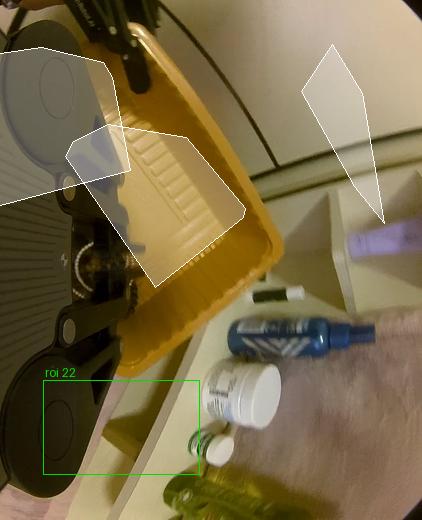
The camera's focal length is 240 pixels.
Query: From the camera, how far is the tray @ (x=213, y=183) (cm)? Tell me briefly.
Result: The tray @ (x=213, y=183) appears at a camera distance of 22.7 cm.
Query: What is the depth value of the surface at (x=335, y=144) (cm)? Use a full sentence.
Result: By my estimate, the surface at (x=335, y=144) is 39.8 cm from the camera.
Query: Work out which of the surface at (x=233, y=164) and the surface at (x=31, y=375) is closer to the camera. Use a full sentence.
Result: The nearer to the camera, of the surface at (x=233, y=164) and the surface at (x=31, y=375), is the surface at (x=31, y=375).
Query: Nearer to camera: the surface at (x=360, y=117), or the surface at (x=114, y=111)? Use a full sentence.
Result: Between the surface at (x=114, y=111) and the surface at (x=360, y=117), the nearer to the camera turns out to be the surface at (x=114, y=111).
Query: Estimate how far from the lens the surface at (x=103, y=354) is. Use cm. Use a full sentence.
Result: The z-distance from the camera to the surface at (x=103, y=354) is 7.2 cm.
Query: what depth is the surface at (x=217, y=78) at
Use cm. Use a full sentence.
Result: The camera sees the surface at (x=217, y=78) at a depth of 38.3 cm.
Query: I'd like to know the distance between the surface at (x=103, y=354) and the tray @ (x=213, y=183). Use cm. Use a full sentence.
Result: The distance separating the surface at (x=103, y=354) and the tray @ (x=213, y=183) is roughly 19.3 cm.
